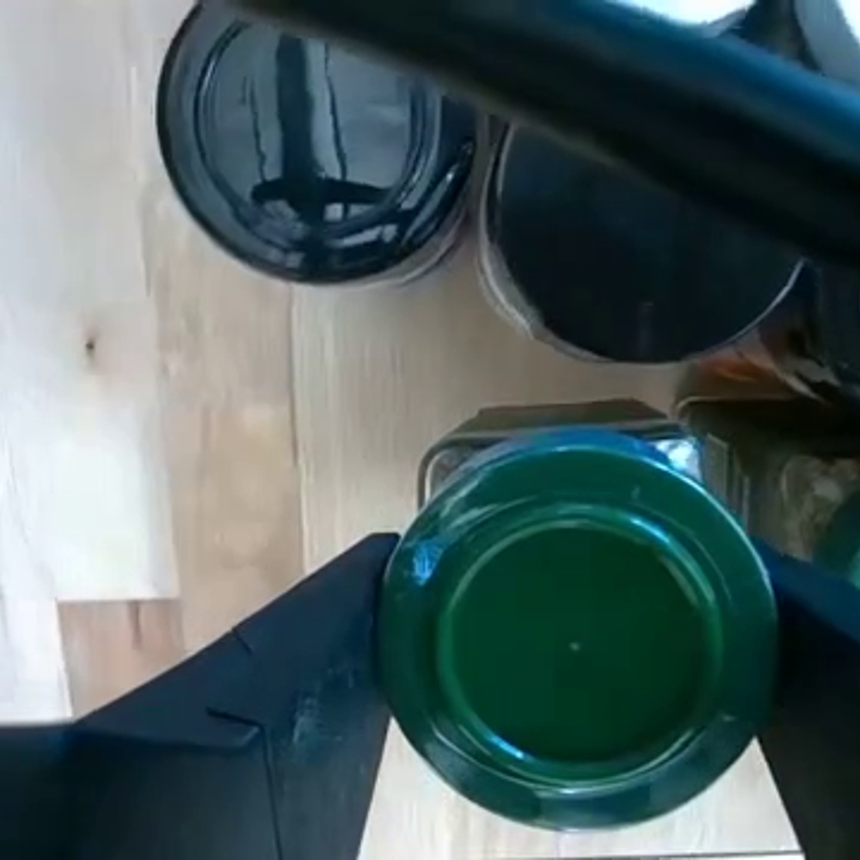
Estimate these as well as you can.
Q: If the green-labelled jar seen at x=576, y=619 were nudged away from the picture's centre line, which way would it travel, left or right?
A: right
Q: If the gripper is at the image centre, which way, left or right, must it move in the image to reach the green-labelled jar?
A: right
